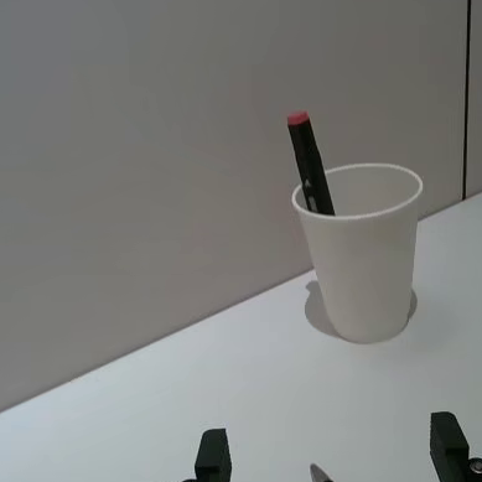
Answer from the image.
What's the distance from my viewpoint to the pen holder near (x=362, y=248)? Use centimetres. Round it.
31 centimetres
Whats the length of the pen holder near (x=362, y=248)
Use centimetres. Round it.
13 centimetres
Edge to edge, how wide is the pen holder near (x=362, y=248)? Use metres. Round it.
0.07 metres
